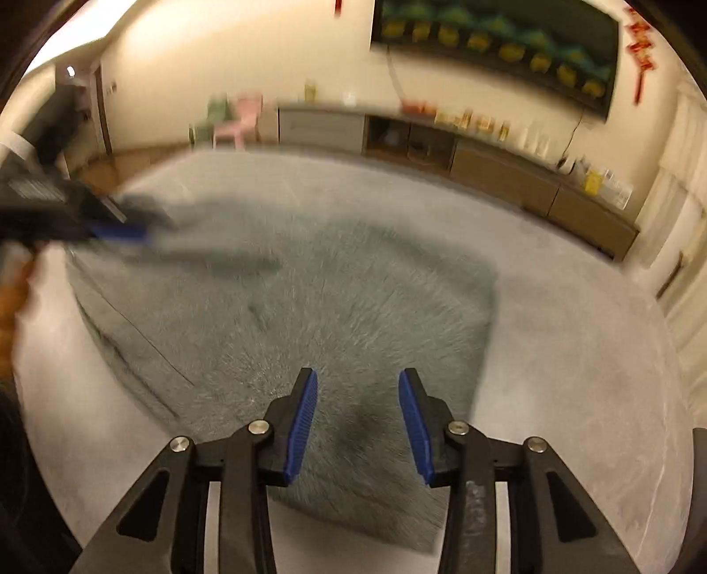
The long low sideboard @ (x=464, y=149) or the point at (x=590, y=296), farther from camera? long low sideboard @ (x=464, y=149)
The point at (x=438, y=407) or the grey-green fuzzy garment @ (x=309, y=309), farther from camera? grey-green fuzzy garment @ (x=309, y=309)
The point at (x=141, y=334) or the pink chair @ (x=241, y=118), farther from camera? pink chair @ (x=241, y=118)
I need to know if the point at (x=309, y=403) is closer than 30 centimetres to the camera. Yes.
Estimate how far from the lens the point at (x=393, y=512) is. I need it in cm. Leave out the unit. 14.3
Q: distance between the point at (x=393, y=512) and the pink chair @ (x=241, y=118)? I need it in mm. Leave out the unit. 2280
